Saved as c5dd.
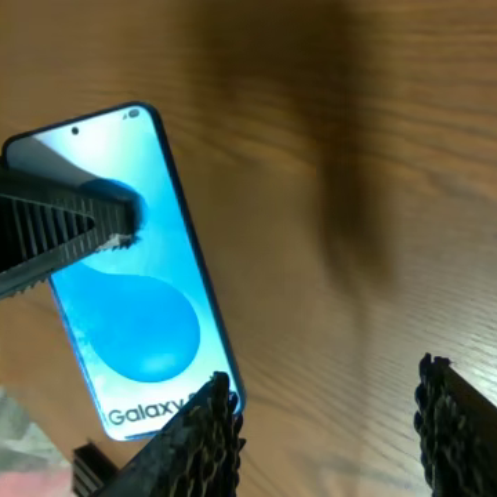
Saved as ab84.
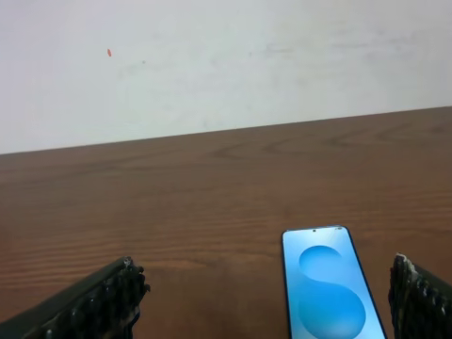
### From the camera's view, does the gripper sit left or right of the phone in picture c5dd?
right

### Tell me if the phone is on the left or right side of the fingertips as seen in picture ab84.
right

